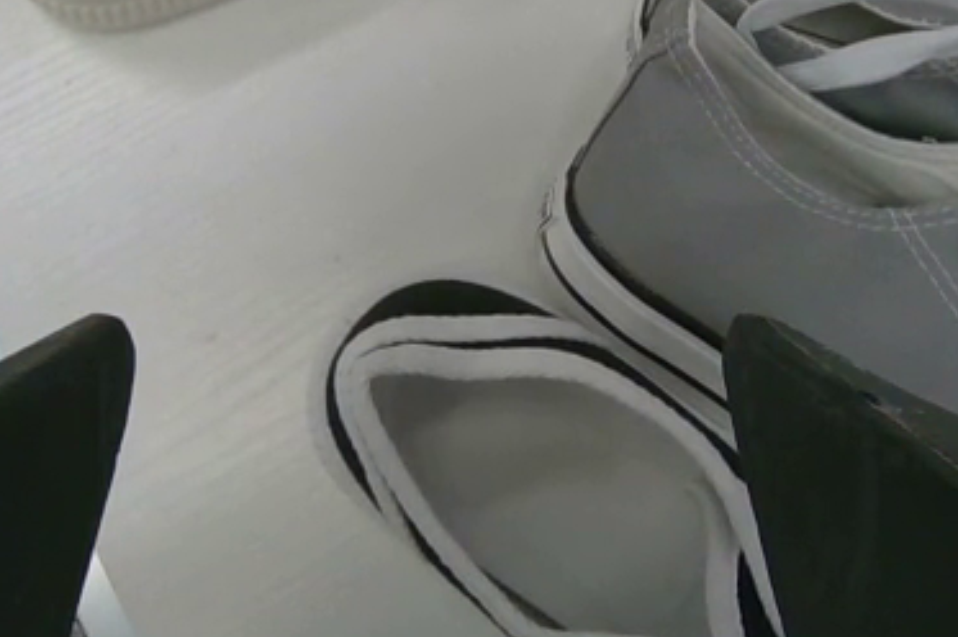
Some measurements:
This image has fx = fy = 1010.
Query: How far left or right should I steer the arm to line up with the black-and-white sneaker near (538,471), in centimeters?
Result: right: 2.9 centimeters
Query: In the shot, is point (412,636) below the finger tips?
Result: yes
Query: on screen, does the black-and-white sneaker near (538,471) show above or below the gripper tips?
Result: below
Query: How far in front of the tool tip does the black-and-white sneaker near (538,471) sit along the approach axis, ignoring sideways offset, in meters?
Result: around 0.049 meters
